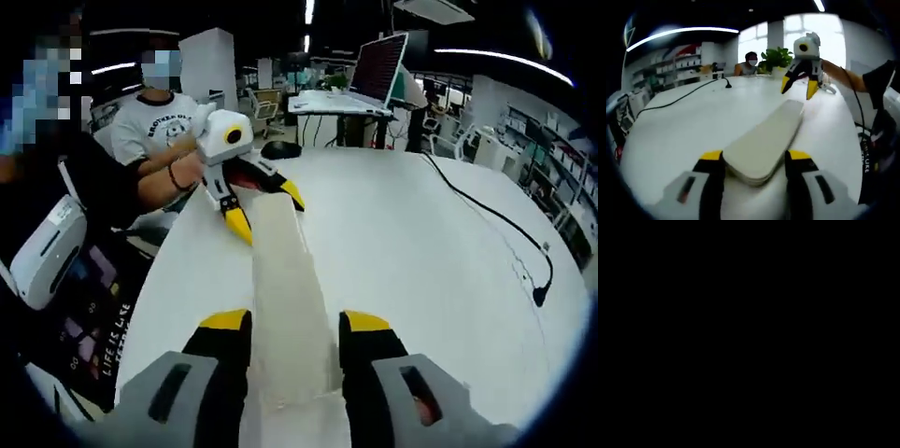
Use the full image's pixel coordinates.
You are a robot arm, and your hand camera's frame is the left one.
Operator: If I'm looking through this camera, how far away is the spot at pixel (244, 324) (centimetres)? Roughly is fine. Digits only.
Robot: 9
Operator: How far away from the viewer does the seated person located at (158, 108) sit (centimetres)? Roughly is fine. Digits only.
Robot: 41
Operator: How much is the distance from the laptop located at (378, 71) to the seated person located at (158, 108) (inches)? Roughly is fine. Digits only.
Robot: 26
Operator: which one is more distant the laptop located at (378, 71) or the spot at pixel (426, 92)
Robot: spot at pixel (426, 92)
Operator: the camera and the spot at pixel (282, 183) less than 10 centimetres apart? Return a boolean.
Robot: False
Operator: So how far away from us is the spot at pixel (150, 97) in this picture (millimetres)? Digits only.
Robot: 373
